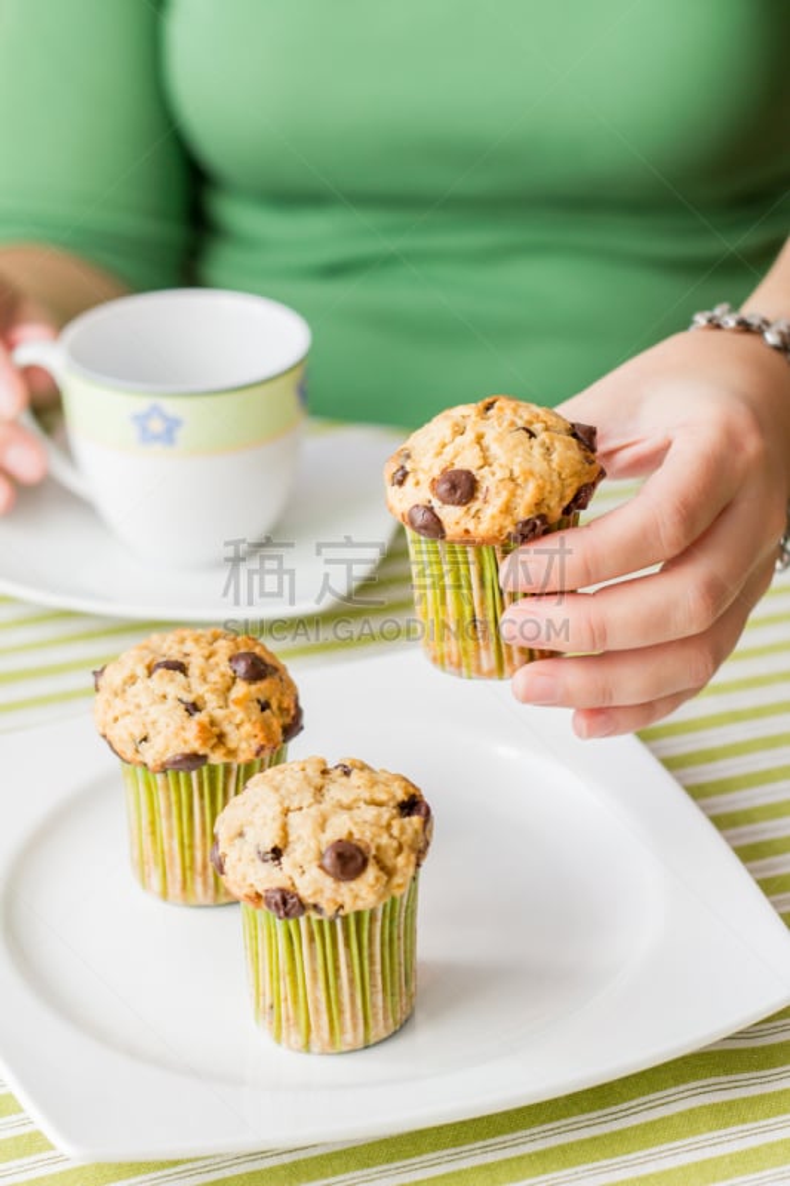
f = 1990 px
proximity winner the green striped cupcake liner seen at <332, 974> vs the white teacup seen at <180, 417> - the green striped cupcake liner
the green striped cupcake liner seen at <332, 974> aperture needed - 4.3 centimetres
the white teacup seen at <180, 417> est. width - 9.4 centimetres
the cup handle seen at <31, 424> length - 5.6 centimetres
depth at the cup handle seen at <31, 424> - 72.7 centimetres
